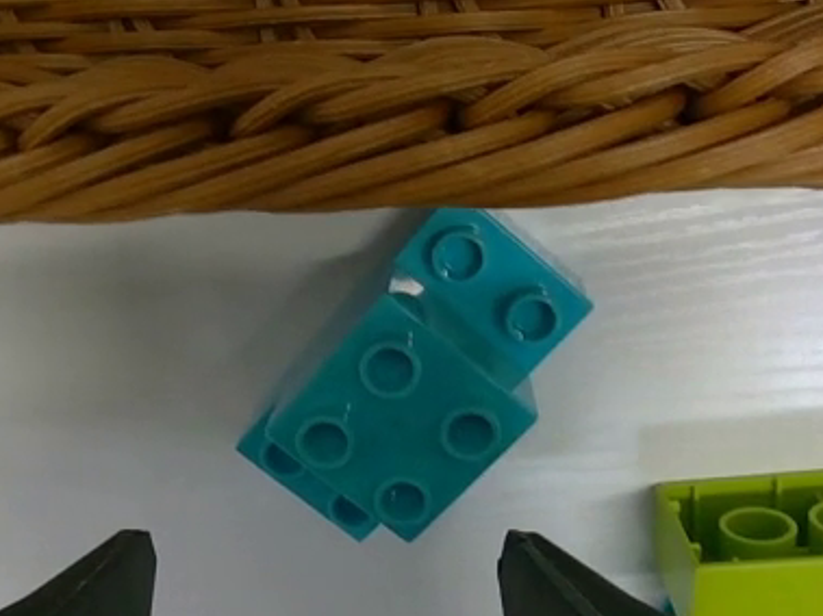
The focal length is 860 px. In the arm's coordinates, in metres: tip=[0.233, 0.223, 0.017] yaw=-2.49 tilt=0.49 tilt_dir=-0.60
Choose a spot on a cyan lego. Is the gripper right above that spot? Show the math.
Cyan lego: pixel (396, 421)
Spot straight below the gripper: (334, 523)
Offset right in the image ≈ 0.012 m
Offset up in the image ≈ 0.025 m
Image right, in the arm's axes = (cos(yaw), sin(yaw)) = (cos(-2.49), sin(-2.49)) = (-0.795, -0.606)
Image up, in the arm's axes = (-sin(yaw), cos(yaw)) = (0.606, -0.795)
Move = offset right · image right + offset up · image up = 0.012 · (-0.795, -0.606) + 0.025 · (0.606, -0.795) = (0.006, -0.027) m
New position = tip + move = (0.233, 0.223) + (0.006, -0.027) = (0.239, 0.196) m
Distance to move = √(0.006² + (-0.027)²) = 0.028 m
Lined up (within 0.02 m)? 0.028 ≥ 0.02, so no
